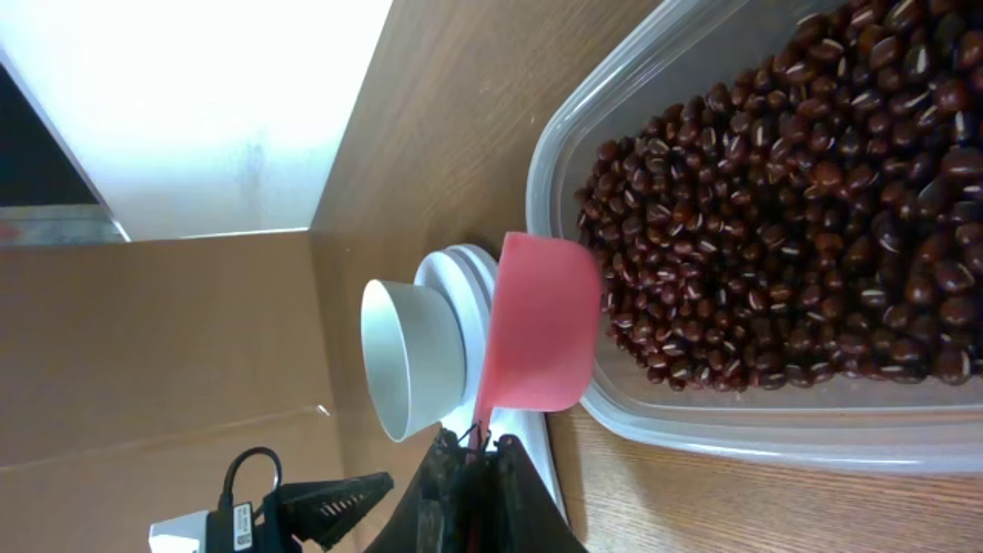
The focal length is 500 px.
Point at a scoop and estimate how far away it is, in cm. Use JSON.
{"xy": [541, 347], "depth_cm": 10.8}
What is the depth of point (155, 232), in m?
1.030
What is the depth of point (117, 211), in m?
0.907
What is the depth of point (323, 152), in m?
0.832
